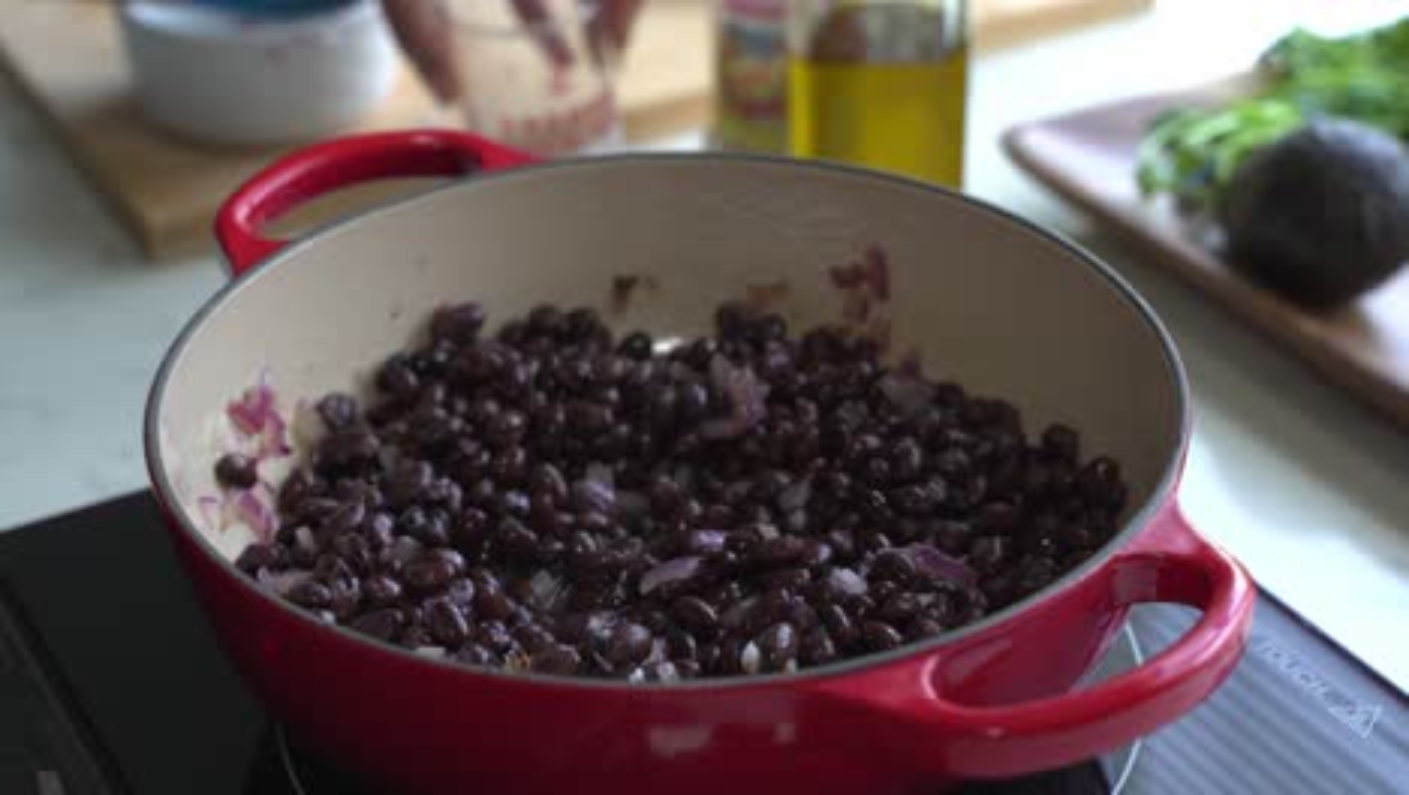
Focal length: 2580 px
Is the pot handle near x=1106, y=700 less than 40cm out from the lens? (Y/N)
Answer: N
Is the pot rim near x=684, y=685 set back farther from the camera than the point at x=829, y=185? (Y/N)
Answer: N
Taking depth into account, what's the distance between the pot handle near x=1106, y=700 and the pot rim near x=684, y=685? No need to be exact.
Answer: 9cm
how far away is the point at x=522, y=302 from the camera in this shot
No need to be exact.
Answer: 85cm
